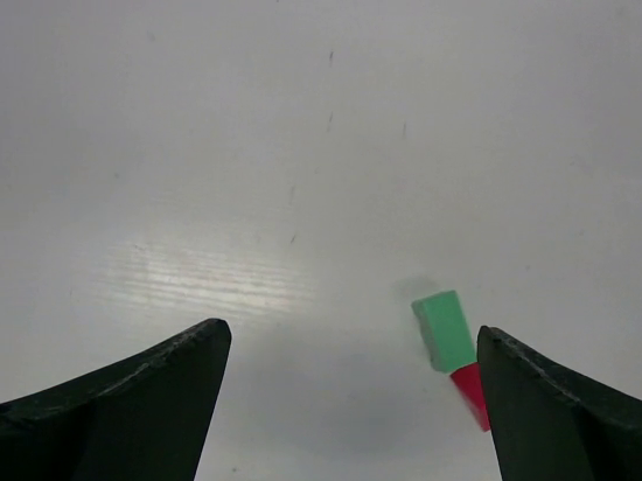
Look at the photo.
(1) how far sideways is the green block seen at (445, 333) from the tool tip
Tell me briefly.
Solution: Something like 6.4 centimeters right.
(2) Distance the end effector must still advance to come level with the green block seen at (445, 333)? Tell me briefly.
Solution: Something like 11.3 centimeters.
